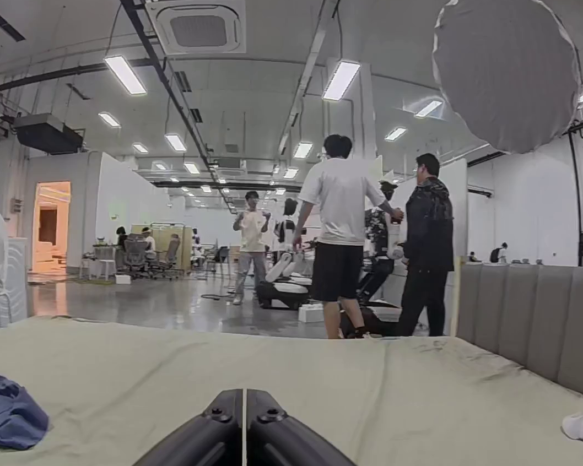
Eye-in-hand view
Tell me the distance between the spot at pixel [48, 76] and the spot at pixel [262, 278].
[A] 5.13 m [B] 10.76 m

A

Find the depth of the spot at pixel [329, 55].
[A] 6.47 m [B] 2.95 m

A

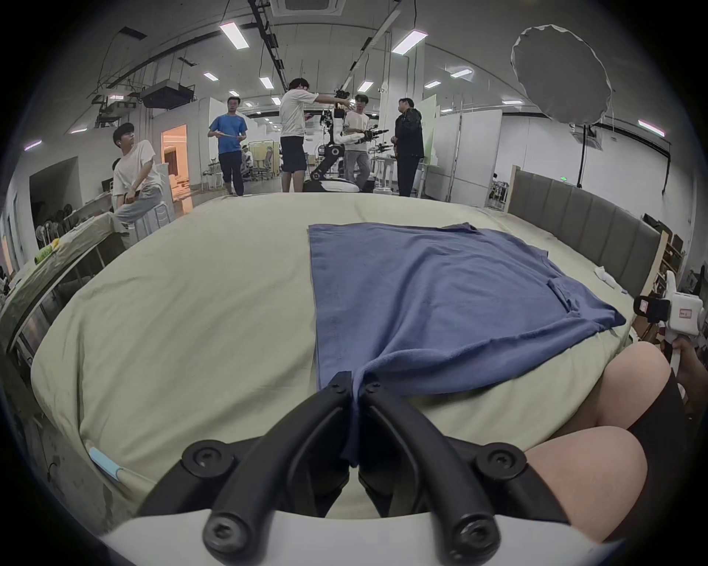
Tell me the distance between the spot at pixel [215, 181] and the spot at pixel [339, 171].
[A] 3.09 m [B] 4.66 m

B

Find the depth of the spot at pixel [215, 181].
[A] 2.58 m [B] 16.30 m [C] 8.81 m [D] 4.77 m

D

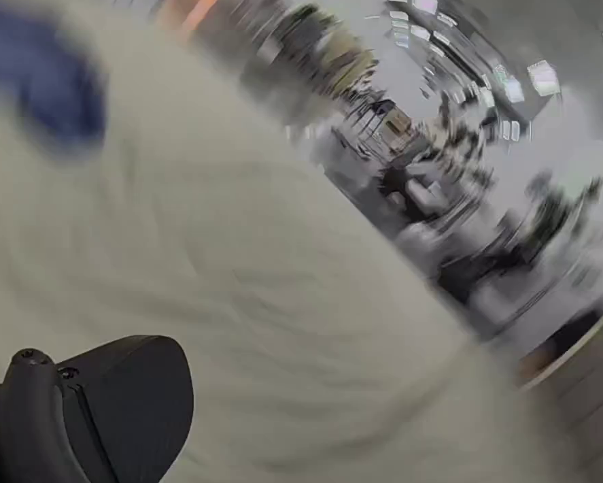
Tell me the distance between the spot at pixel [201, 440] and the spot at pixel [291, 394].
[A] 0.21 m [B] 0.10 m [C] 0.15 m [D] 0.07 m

C

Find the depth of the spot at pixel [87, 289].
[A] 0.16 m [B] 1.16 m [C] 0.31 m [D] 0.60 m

C

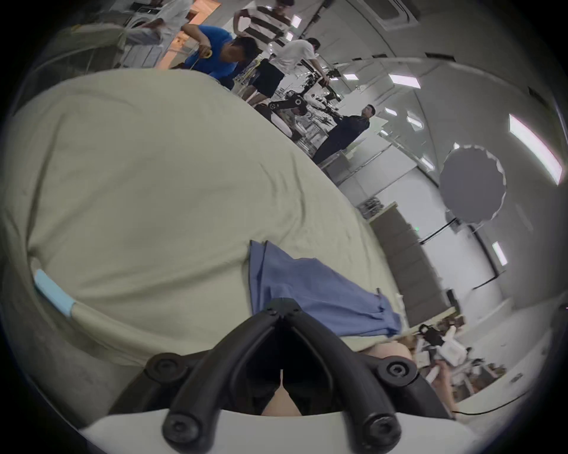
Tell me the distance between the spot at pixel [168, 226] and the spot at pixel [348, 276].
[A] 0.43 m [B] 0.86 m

A

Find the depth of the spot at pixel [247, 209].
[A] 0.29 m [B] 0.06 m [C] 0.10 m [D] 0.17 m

A

